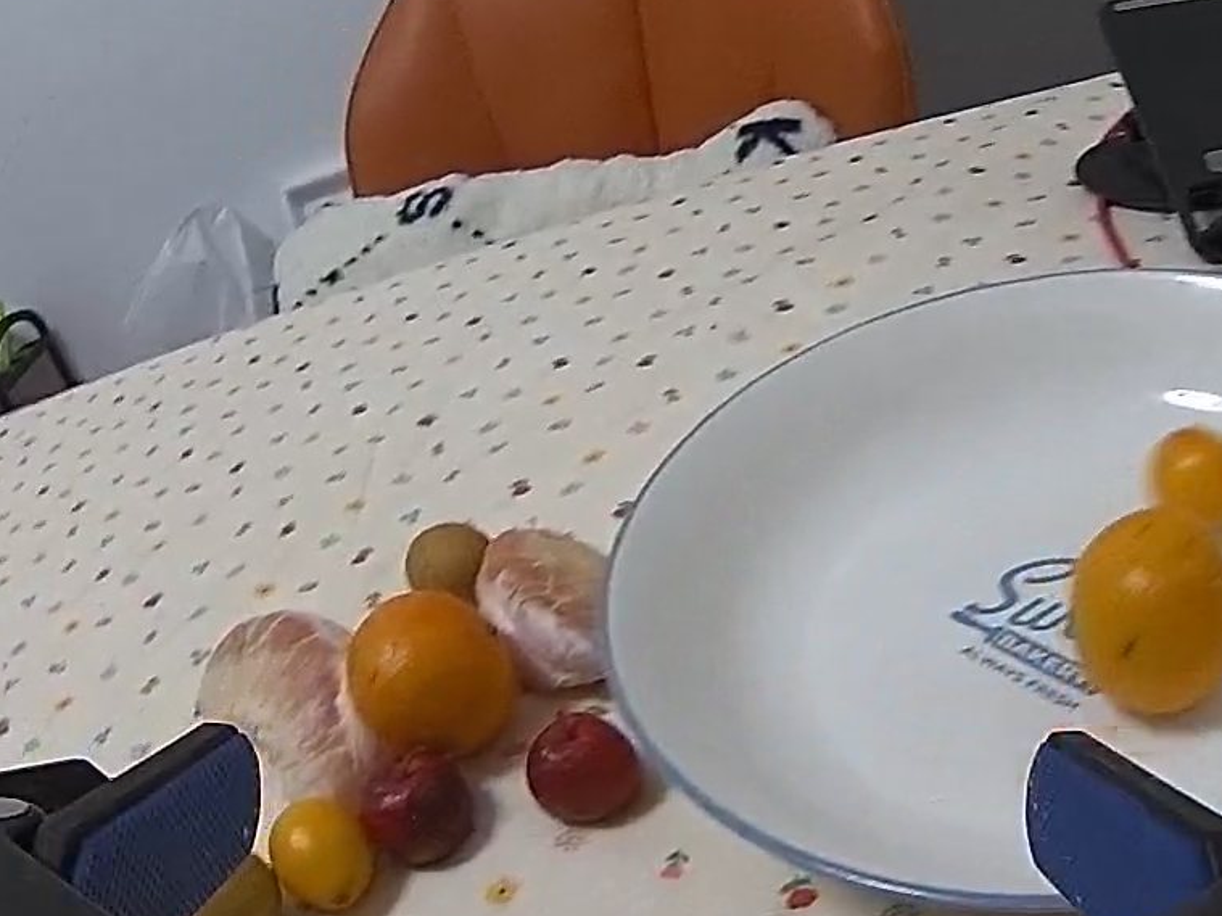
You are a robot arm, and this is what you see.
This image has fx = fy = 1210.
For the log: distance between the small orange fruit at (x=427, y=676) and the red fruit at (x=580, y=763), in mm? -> roughly 42 millimetres
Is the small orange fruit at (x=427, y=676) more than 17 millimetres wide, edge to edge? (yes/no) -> yes
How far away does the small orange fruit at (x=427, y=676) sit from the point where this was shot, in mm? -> roughly 269 millimetres
